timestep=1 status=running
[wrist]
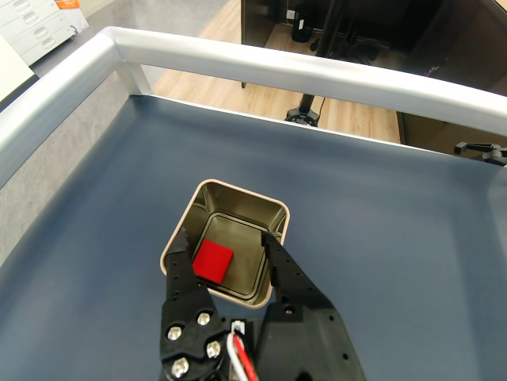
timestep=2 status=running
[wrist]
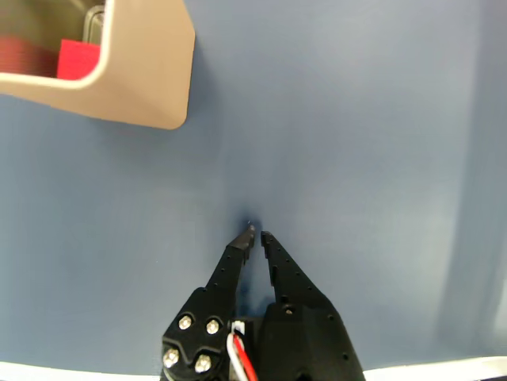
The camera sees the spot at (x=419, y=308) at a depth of 16.7cm.
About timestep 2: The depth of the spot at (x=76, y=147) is 15.6cm.
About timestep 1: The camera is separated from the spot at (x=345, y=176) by 30.2cm.
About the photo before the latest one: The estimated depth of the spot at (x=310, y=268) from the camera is 24.2cm.
